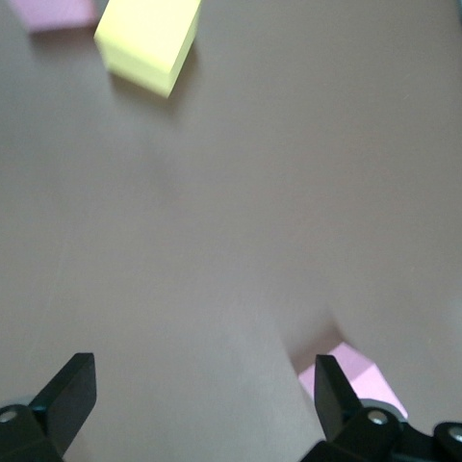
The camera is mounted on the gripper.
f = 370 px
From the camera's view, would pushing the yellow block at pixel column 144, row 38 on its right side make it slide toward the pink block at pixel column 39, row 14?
yes

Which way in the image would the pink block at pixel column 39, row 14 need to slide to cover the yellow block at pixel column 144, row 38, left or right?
right

